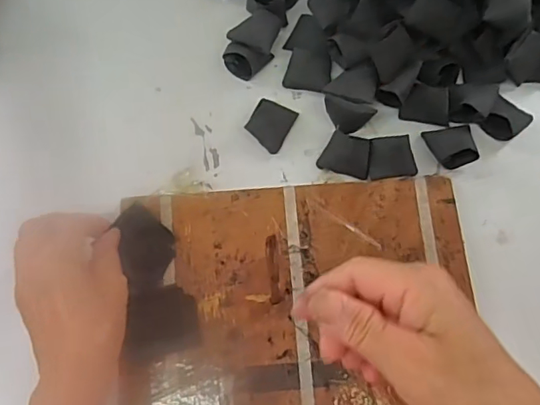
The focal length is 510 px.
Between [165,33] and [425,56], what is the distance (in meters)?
0.240

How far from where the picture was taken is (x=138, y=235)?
39.5 centimetres

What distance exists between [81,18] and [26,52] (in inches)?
2.37

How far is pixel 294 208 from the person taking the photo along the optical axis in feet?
1.367

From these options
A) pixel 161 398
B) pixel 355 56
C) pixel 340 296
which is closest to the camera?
pixel 340 296

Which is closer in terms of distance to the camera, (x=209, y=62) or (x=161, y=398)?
(x=161, y=398)

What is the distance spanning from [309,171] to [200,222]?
0.102 meters

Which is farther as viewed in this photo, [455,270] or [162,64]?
[162,64]

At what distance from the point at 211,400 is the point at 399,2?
356 millimetres

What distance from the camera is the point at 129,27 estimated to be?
1.552 feet

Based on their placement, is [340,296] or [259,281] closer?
[340,296]

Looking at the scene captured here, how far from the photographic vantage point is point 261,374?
0.387 m

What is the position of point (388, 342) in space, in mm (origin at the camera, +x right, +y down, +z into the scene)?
(53, 62, 235)

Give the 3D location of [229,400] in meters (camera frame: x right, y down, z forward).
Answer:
(-0.030, 0.143, 0.383)

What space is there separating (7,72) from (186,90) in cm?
16.8

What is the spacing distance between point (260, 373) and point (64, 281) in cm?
15.8

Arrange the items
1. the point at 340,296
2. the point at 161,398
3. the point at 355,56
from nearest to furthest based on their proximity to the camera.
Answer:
the point at 340,296, the point at 161,398, the point at 355,56

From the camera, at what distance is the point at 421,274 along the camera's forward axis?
24.1cm

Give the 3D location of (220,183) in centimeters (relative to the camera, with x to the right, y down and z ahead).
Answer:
(-4.2, -1.6, 43.4)

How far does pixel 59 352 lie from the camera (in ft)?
1.025

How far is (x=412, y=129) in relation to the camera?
1.459ft

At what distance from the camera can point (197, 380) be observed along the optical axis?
1.268 feet

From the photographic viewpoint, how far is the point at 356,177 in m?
0.431
